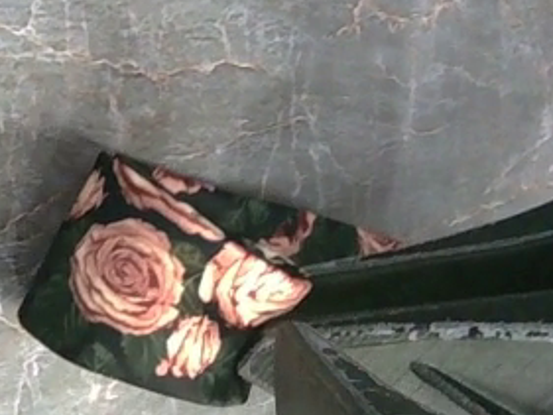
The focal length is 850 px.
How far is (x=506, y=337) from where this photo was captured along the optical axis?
0.583ft

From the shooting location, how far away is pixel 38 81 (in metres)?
0.168

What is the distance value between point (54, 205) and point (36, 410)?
49 millimetres

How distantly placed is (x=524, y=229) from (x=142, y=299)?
91 millimetres

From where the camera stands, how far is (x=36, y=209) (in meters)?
0.175

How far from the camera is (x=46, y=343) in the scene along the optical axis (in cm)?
16.7

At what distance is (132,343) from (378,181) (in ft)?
0.350

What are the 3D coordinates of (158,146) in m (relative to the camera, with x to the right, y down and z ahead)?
(-0.027, -0.014, 0.193)

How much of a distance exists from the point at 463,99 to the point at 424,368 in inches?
4.29

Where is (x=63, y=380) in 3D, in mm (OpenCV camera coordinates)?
(-49, 40, 191)

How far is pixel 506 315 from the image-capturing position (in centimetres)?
17.9

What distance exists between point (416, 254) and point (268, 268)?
40mm

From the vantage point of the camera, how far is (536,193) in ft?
1.014

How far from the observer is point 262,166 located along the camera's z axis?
0.218 meters

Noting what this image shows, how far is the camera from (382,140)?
9.70 inches

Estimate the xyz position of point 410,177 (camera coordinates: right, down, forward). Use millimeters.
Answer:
(37, -8, 259)

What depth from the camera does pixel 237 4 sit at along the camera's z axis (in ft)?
0.653
